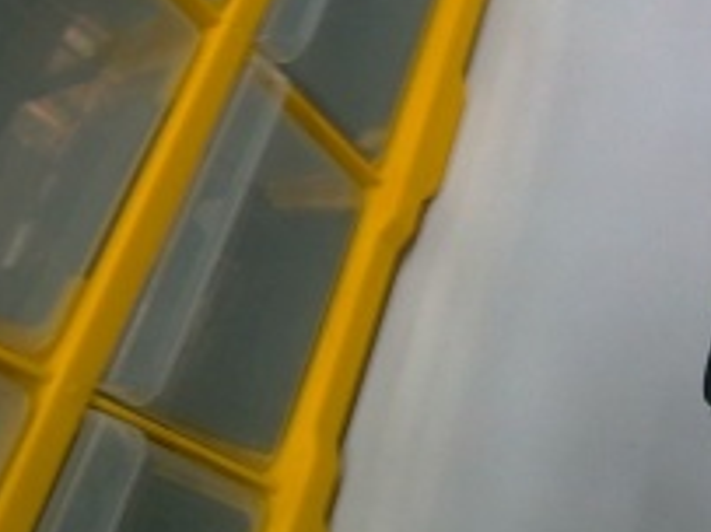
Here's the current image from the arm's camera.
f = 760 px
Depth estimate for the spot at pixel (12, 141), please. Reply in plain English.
It's roughly 18.4 centimeters from the lens.
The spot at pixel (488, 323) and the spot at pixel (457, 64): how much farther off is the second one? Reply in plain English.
Just about 5.4 centimeters.
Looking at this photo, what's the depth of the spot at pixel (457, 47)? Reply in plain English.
I'd say 32.4 centimeters.
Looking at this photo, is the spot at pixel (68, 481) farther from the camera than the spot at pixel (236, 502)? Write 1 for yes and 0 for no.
0
